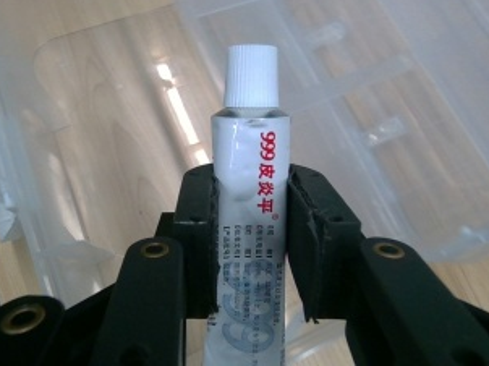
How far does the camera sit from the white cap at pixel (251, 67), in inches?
3.7 inches

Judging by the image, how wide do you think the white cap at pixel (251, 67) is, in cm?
1.3 centimeters

